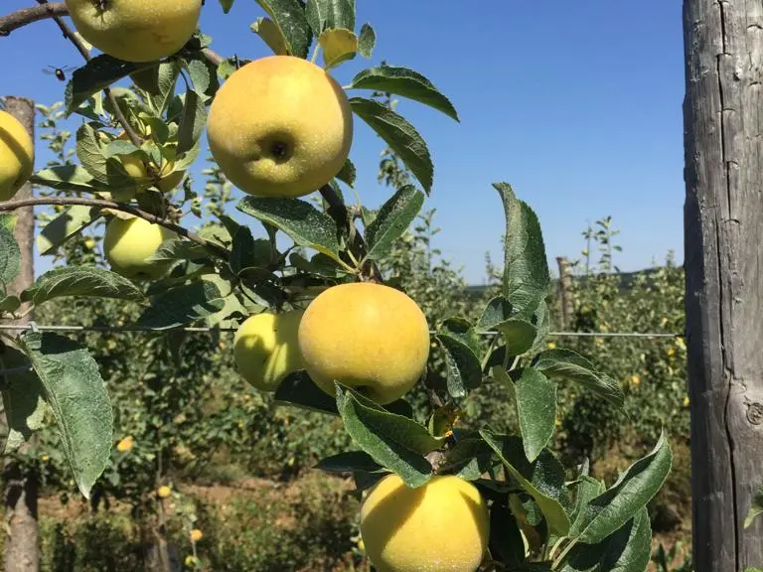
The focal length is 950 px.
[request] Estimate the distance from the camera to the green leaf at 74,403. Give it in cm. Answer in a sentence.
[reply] The camera depth at the green leaf at 74,403 is 49.6 cm.
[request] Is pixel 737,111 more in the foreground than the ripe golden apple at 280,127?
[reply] no
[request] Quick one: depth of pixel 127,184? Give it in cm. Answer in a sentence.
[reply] Pixel 127,184 has a depth from the camera of 62.0 cm.
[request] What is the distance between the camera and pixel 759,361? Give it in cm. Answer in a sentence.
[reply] The range from the camera to pixel 759,361 is 72.0 cm.
